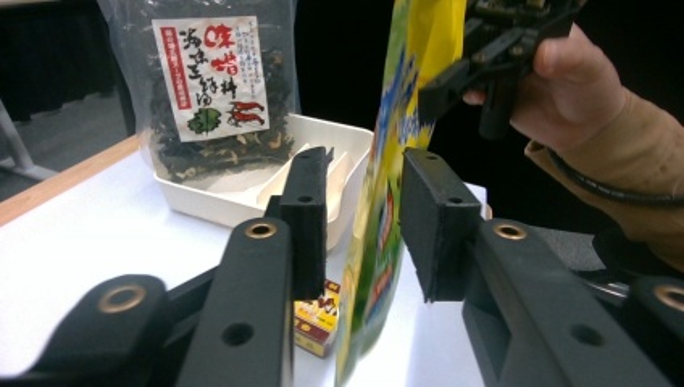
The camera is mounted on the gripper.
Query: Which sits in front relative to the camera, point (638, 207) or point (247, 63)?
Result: point (638, 207)
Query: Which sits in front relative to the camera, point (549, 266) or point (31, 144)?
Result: point (549, 266)
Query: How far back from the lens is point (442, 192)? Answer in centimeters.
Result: 8.6cm
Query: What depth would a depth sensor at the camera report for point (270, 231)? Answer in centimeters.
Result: 7.8cm
